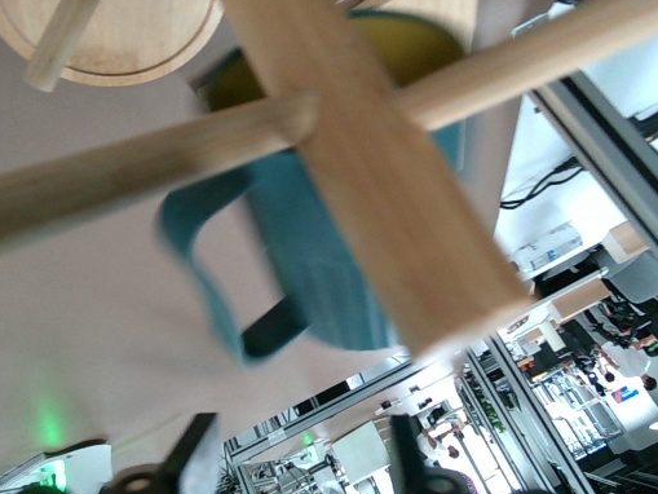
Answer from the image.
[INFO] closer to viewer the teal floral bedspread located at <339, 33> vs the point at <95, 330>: no teal floral bedspread in this image
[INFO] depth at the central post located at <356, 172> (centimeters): 9
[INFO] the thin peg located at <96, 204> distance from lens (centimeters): 7
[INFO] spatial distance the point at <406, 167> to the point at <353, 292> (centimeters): 6
